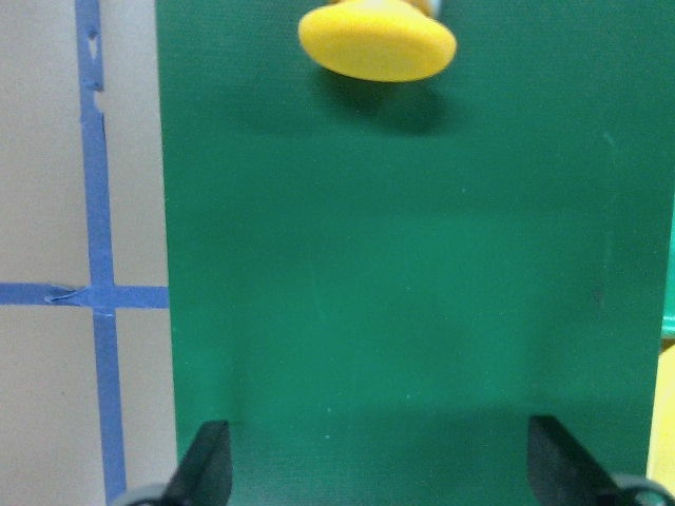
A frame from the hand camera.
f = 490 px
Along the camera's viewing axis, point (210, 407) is 0.151m out.
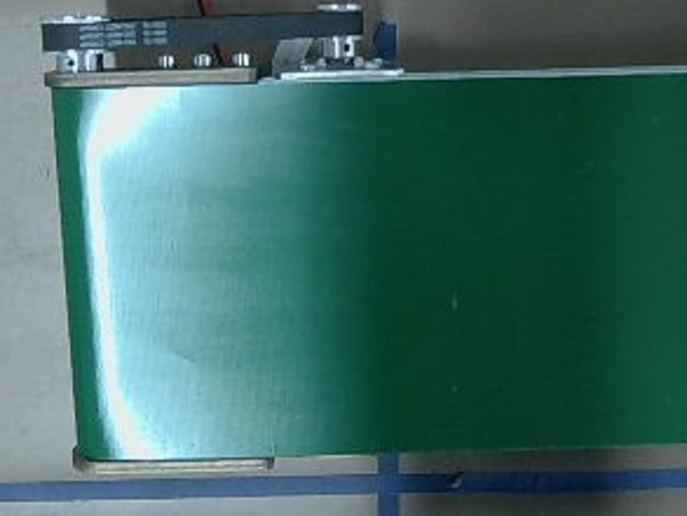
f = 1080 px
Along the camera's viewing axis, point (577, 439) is 0.446m out.
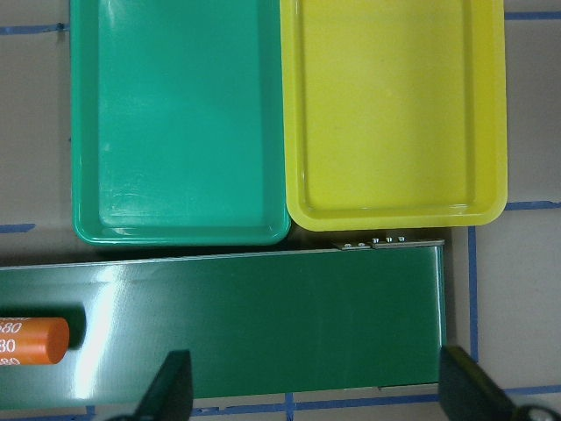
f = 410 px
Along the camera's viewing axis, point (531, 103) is 0.512m out.
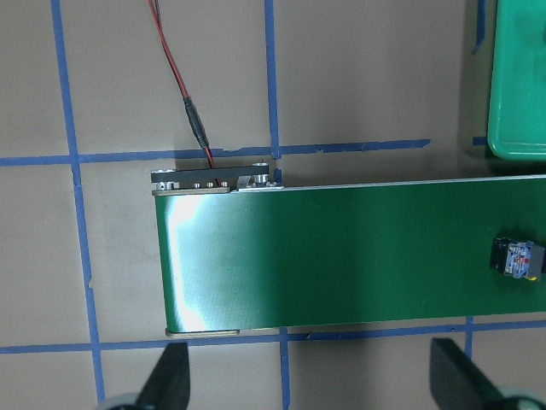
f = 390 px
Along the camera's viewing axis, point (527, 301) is 0.436m out.
